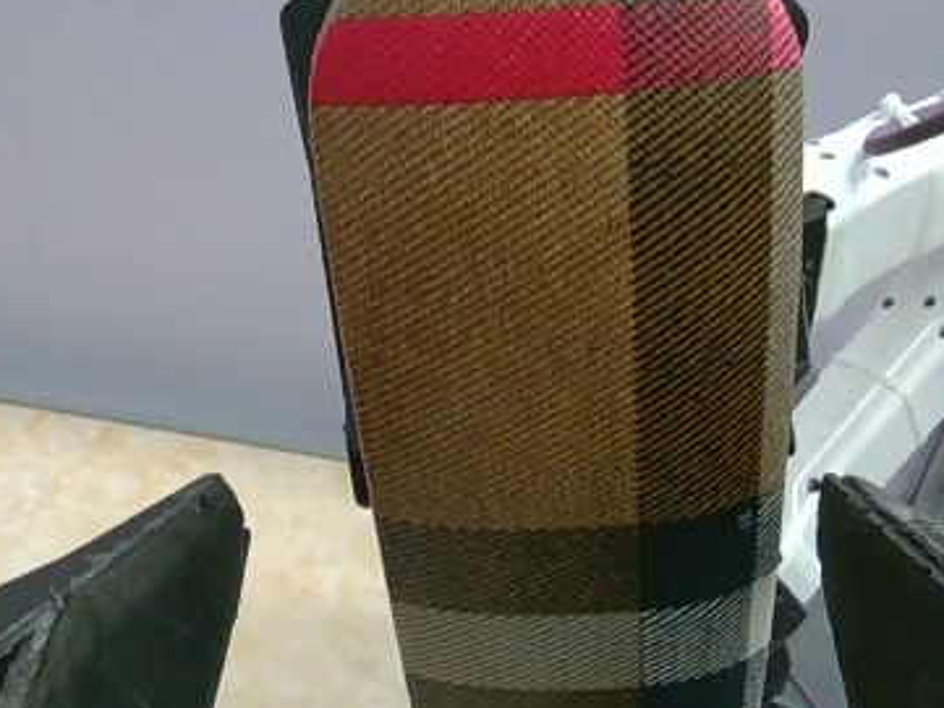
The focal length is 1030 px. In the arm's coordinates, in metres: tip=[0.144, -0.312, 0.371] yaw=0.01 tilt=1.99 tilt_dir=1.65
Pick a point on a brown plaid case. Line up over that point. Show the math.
Brown plaid case: at (558, 69)
Where the gripper would land: (501, 673)
Gap right in the image ~ -0.006 m, ignoring height (the point only appears right of the landing spot because of the viewpoint)
Gap up in the image ~ -0.010 m, ignoring height (the point only appears above the landing spot because of the viewpoint)
Image right, in the arm's axes = (cos(yaw), sin(yaw)) = (cos(0.01), sin(0.01)) = (1.000, 0.010)
Image up, in the arm's axes = (-sin(yaw), cos(yaw)) = (-0.010, 1.000)
Move = gap right * image right + gap up * image up = -0.006 * (1.000, 0.010) + (-0.010) * (-0.010, 1.000) = (-0.006, -0.010) m
New position = tip + move = (0.144, -0.312) + (-0.006, -0.010) = (0.138, -0.322) m
Distance to move = sqrt((-0.006)**2 + (-0.010)**2) = 0.012 m
Lined up already (within 0.02 m)? 0.012 < 0.02, so yes
